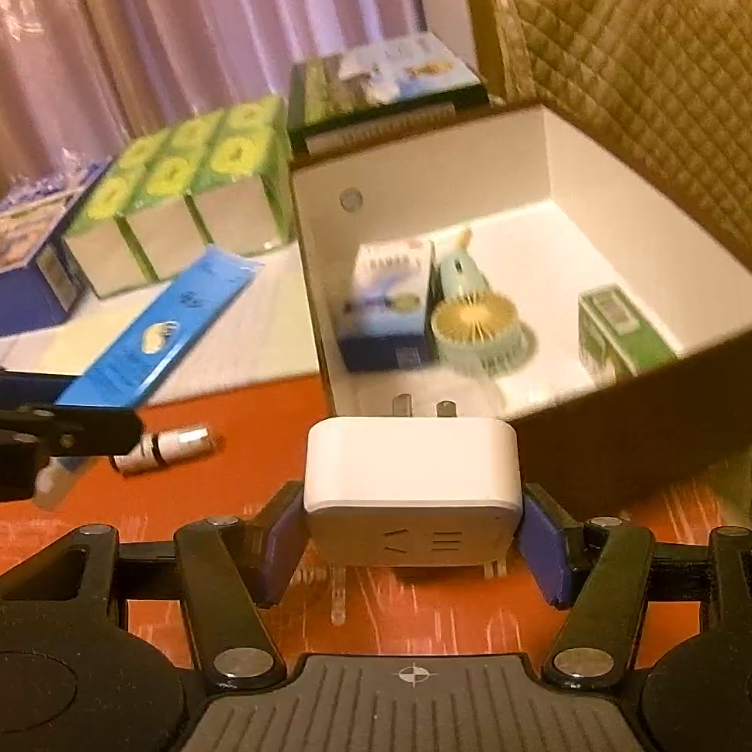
### If the image were wrongly displayed as its mirror image, which way would one look from the mint fan to find the small white cylinder @ [170, 444], left or right?
right

### Does moving the white plug adapter rightward, as the camera sees it, eat into the gap between it and the tube?
no

### If you ran a tape measure from the lens to each object, which of the tube or the small white cylinder @ [170, 444] would give the larger reading?
the small white cylinder

### Which side of the mint fan, left or right in the image, would need padding to protect it from a sideways knock against the tube?
left

### To push the small white cylinder @ [170, 444] aside, should the gripper travel along the left or right part of the frame?
left

